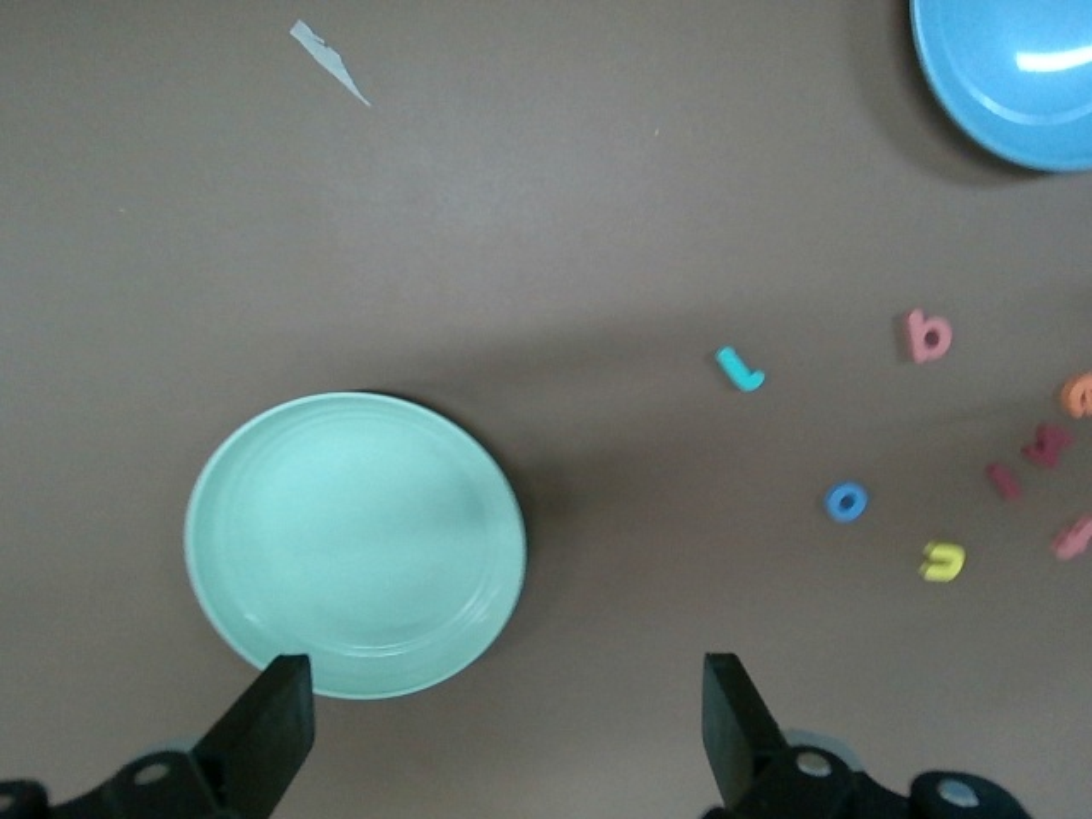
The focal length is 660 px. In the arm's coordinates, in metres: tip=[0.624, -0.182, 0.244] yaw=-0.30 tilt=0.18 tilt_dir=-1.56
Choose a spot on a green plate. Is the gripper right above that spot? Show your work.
Green plate: at (355, 546)
Going straight down, the gripper lands at: (511, 415)
Gap right in the image: about -0.100 m
Gap up in the image: about -0.080 m
Image right, in the arm's axes = (cos(yaw), sin(yaw)) = (cos(-0.30), sin(-0.30)) = (0.955, -0.296)
Image up, in the arm's axes = (-sin(yaw), cos(yaw)) = (0.296, 0.955)
Move = gap right * image right + gap up * image up = -0.100 * (0.955, -0.296) + (-0.080) * (0.296, 0.955) = (-0.119, -0.047) m
Goal = tip + move = (0.624, -0.182) + (-0.119, -0.047) = (0.505, -0.229) m
Distance to move = sqrt((-0.119)^2 + (-0.047)^2) = 0.128 m
Lined up (within 0.02 m)? 0.128 >= 0.02, so no
